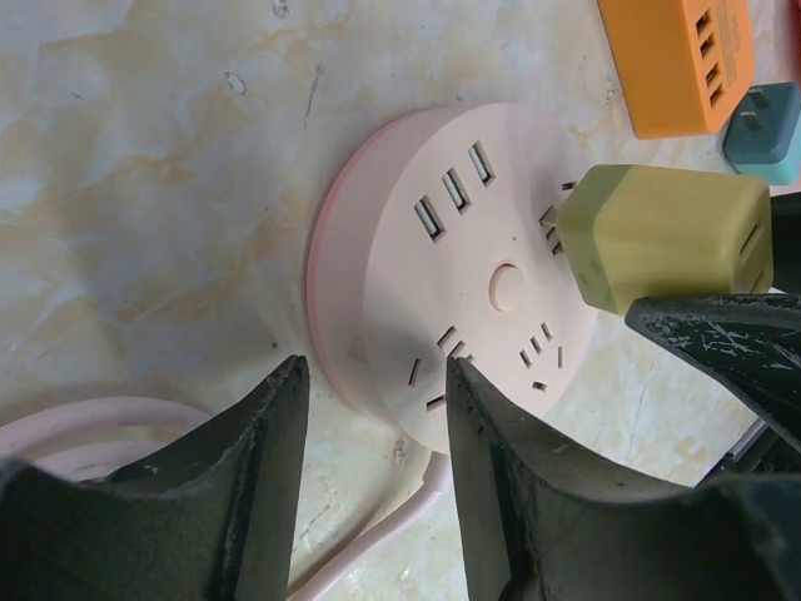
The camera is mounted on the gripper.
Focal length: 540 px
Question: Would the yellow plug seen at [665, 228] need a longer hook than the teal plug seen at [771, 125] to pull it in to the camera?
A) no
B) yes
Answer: A) no

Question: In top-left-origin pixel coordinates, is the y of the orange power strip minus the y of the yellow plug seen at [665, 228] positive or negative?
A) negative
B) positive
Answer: A) negative

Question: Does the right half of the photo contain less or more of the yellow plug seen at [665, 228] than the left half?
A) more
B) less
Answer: A) more

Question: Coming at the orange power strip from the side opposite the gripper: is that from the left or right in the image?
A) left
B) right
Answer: B) right

